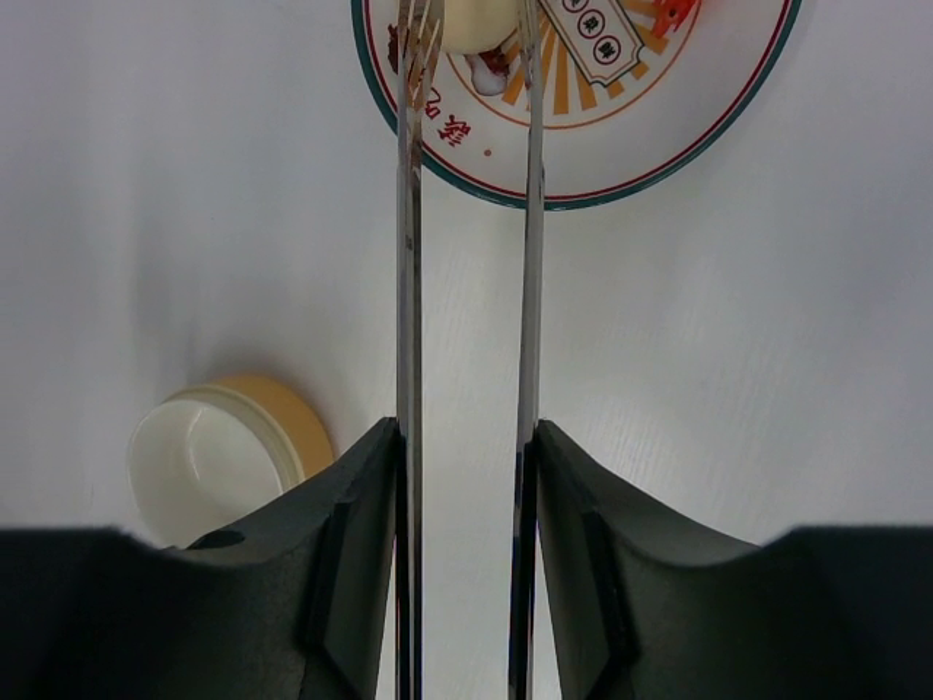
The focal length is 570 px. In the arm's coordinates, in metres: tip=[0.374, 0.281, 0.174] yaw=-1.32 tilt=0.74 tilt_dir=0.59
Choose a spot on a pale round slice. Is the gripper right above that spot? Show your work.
Pale round slice: at (477, 25)
Going straight down, the gripper lands at: (561, 339)
Offset right in the image ≈ -0.039 m
Offset up in the image ≈ 0.154 m
Image right, in the arm's axes = (cos(yaw), sin(yaw)) = (cos(-1.32), sin(-1.32)) = (0.248, -0.969)
Image up, in the arm's axes = (-sin(yaw), cos(yaw)) = (0.969, 0.248)
Move = offset right × image right + offset up × image up = -0.039 × (0.248, -0.969) + 0.154 × (0.969, 0.248) = (0.140, 0.076) m
Goal = tip + move = (0.374, 0.281) + (0.140, 0.076) = (0.514, 0.357) m
Length of the move = √(0.140² + 0.076²) = 0.159 m
Lined up (within 0.02 m)? 0.159 ≥ 0.02, so no
